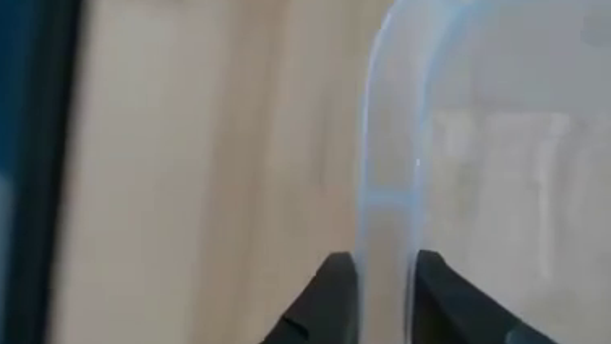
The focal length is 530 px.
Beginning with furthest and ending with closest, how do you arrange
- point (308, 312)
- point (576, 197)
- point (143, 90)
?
point (143, 90) → point (576, 197) → point (308, 312)

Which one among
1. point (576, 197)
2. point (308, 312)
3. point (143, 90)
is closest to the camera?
point (308, 312)

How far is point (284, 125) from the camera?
0.842ft

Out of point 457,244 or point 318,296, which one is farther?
point 457,244

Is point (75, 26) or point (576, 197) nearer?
point (576, 197)

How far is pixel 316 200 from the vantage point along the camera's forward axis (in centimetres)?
25.5

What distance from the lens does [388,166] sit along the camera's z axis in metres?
0.250

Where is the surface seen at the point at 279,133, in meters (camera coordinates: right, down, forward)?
(-0.012, -0.018, 0.257)

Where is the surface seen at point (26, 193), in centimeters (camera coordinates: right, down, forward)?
(-13.8, 1.1, 27.1)

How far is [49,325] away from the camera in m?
0.270

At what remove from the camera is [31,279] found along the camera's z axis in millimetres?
270

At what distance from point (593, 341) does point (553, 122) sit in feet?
0.345

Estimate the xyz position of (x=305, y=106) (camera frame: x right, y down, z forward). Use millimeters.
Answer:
(0, -31, 255)

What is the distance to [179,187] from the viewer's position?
0.263 meters

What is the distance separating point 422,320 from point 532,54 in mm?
191

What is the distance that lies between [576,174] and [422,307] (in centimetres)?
18.2

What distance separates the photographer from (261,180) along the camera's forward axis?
0.258m

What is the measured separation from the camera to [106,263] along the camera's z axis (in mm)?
268

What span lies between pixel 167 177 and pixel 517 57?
17.8 centimetres

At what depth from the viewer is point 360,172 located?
252 mm

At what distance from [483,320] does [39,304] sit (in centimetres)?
25.7

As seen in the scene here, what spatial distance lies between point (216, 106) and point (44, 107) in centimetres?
8.6

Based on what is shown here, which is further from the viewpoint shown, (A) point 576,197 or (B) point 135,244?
(B) point 135,244
